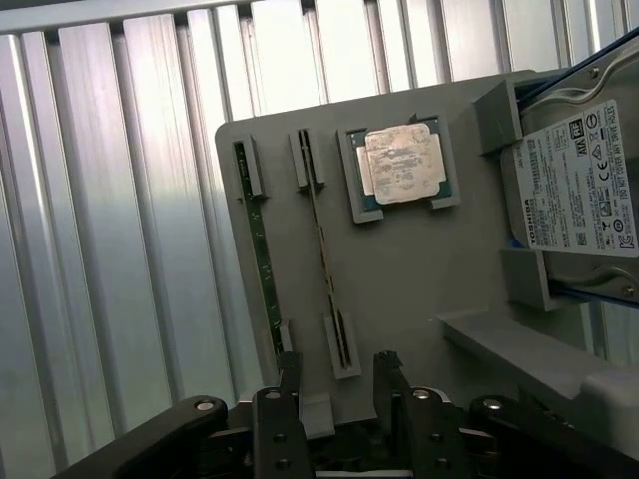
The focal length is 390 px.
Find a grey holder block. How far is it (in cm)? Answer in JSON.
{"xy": [524, 268], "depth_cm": 22.2}
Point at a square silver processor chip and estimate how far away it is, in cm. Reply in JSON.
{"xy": [404, 154], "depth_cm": 22.7}
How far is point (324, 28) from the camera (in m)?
0.245
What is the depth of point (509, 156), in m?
0.224
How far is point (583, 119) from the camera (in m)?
0.164
